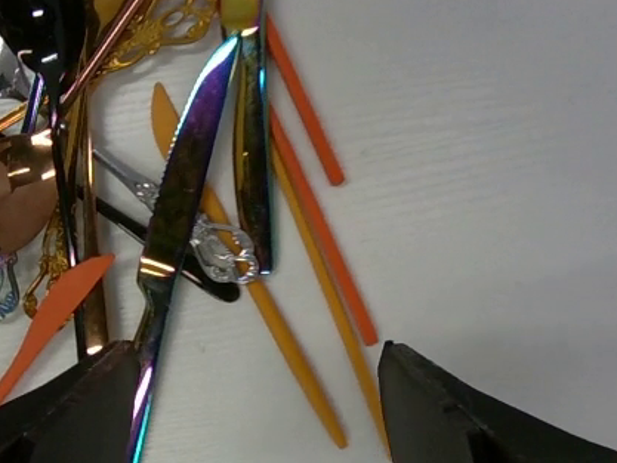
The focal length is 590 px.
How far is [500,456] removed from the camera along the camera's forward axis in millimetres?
76

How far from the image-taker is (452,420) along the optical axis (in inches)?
3.61

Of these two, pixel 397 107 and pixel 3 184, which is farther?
pixel 397 107

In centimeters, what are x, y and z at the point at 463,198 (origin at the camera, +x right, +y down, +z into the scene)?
(6.9, -1.4, 27.1)

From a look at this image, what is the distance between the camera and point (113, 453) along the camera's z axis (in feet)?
0.394

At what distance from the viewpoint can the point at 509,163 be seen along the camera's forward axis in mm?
271

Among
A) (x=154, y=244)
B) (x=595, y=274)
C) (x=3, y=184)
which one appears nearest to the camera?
(x=3, y=184)

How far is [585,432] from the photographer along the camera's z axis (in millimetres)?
282

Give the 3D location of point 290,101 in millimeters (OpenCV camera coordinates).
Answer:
(-8, -58, 264)

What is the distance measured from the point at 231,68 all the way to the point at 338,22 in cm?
5.1

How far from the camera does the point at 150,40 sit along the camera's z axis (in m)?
0.250

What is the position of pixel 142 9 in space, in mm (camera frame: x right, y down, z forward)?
(-71, -94, 249)

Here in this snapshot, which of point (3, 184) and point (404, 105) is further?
point (404, 105)

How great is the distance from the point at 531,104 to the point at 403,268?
0.299 feet

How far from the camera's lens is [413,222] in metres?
0.270

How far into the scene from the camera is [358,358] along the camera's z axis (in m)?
0.271

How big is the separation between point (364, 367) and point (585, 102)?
153 mm

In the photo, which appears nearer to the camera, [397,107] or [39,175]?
[39,175]

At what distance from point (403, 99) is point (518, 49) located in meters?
0.054

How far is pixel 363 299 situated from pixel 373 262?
0.018 m

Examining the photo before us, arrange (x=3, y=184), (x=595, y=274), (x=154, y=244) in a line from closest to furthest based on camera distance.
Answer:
(x=3, y=184) < (x=154, y=244) < (x=595, y=274)

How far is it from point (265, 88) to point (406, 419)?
17.3cm

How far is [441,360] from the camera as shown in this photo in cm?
27.5
